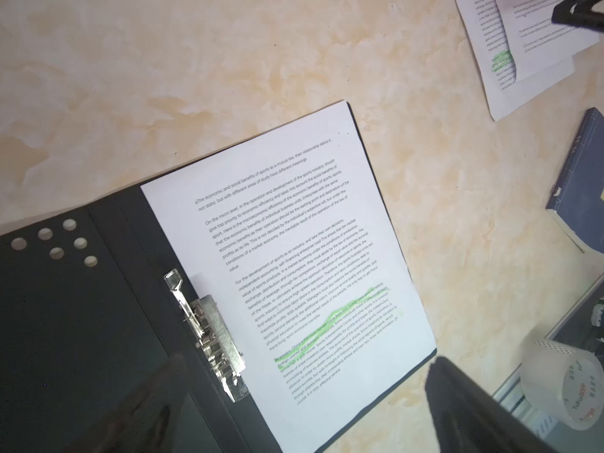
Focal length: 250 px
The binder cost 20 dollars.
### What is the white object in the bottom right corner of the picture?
A roll, possibly of tape

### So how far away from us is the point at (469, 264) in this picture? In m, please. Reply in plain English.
0.334 m from the camera.

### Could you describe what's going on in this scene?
A black binder lies on a pale, marbled surface with a printed page on its right side, part of the text marked in green. More printed sheets and a dark blue book sit along the right side, with a white roll below them. Two blurry dark gripper fingers reach in from the bottom edge.

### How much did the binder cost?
20 dollars

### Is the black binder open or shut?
Open

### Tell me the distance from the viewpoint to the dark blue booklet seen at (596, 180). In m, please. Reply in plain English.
0.399 m or so.

